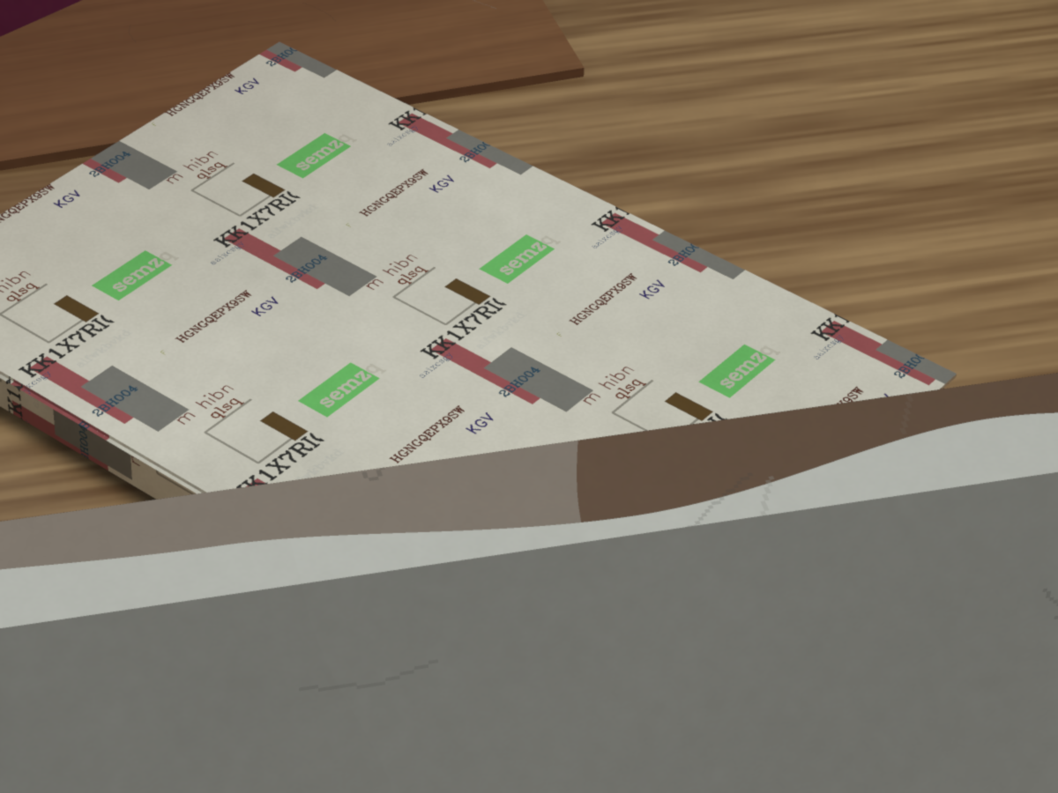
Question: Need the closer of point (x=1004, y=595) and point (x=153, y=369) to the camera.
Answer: Point (x=1004, y=595).

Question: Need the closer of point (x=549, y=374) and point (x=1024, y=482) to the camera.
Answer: Point (x=1024, y=482).

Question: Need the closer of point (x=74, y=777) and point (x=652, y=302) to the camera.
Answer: Point (x=74, y=777).

